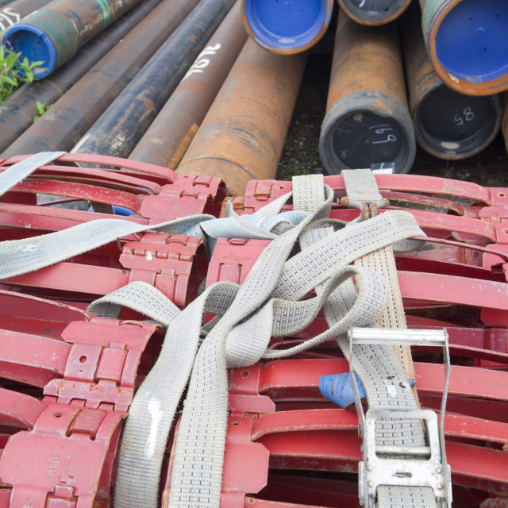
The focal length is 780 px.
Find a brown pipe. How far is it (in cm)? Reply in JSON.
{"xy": [367, 101], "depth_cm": 196.8}
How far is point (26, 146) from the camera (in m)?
2.10
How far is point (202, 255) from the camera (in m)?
1.21
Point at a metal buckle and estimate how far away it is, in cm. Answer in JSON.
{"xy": [397, 456], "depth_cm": 85.1}
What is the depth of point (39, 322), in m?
1.10
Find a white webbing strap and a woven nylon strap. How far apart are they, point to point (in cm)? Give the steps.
White webbing strap: at (384, 358), depth ≈ 92.0 cm
Woven nylon strap: at (238, 350), depth ≈ 92.2 cm
Gap in the image plane ≈ 17.2 cm
Depth gap = 92.2 - 92.0 = 0.2 cm
Total distance = √(gap in the image plane² + depth gap²) = √(17.2² + 0.2²) = 17.2 cm
